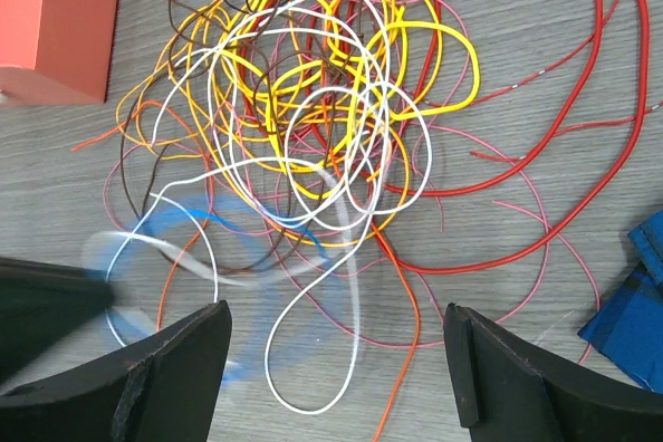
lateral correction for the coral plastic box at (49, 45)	left
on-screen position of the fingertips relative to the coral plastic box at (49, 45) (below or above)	below
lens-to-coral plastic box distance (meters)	0.310
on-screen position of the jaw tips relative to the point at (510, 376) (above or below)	above
